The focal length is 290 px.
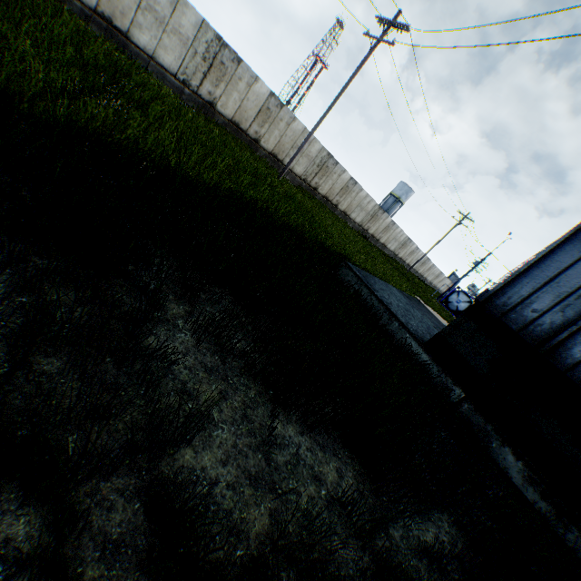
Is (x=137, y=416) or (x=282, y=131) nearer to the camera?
(x=137, y=416)

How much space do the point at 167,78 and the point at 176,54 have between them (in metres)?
1.14

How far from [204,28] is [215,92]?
2.68 m

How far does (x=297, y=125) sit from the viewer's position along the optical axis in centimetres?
2014

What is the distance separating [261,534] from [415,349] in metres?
5.85

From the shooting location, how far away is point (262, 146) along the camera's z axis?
19953mm

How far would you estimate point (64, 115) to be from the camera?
3.69 m

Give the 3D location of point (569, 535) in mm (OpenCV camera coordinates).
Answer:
(4726, 4142, 4918)

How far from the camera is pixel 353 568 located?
2.21 m

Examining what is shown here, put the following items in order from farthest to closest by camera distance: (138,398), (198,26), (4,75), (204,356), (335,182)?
(335,182) → (198,26) → (4,75) → (204,356) → (138,398)

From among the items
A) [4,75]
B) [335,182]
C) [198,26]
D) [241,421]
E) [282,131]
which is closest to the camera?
[241,421]

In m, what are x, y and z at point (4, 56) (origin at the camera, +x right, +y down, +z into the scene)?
(-3.66, -3.00, 3.73)

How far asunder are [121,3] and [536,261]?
17962mm

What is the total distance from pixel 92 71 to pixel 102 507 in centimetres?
935

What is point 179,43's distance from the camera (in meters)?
14.0

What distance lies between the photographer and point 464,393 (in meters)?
6.15

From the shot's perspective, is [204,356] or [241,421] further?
[204,356]

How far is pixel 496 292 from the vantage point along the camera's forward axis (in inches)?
257

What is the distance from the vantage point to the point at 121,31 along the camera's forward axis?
504 inches

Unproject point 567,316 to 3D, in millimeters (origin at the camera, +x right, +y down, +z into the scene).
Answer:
(5564, 519, 5828)

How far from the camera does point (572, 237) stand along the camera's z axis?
621 cm

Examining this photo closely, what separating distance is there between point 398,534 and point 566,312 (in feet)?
19.0

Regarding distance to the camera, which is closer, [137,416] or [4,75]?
[137,416]
